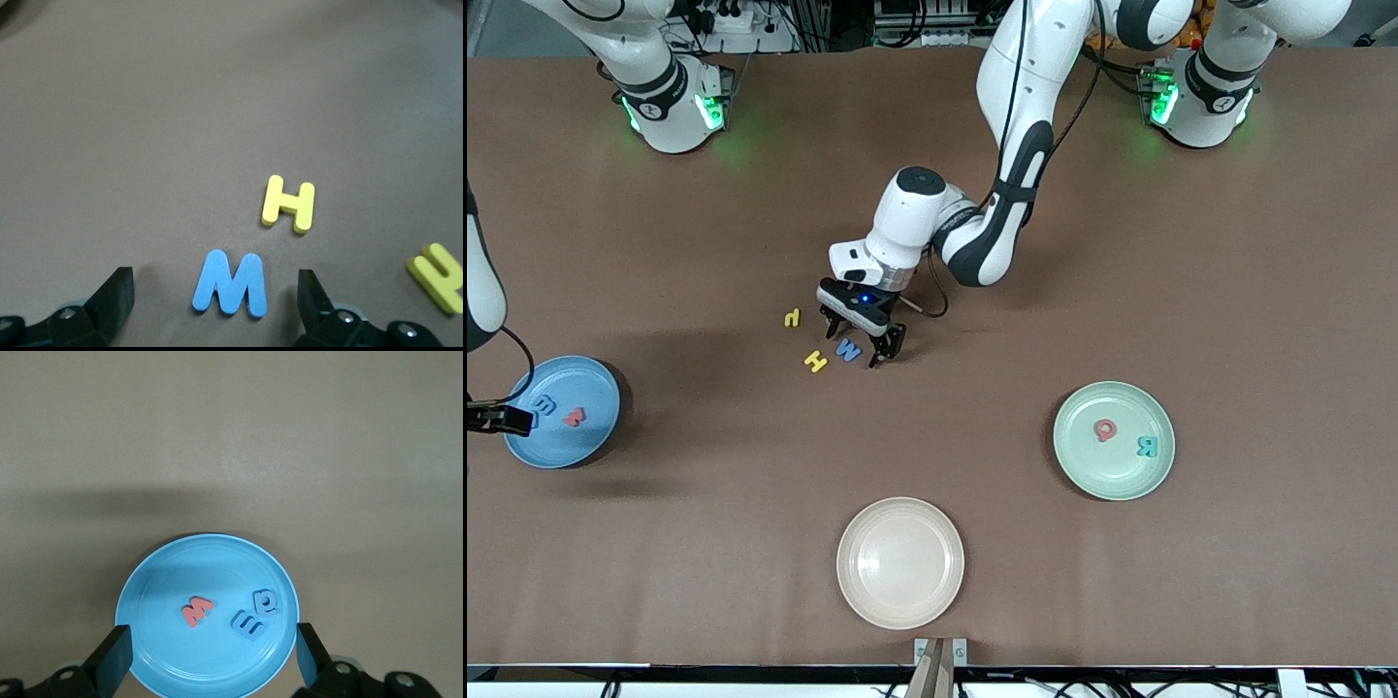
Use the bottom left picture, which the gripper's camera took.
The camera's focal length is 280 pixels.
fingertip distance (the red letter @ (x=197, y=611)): 6.0 inches.
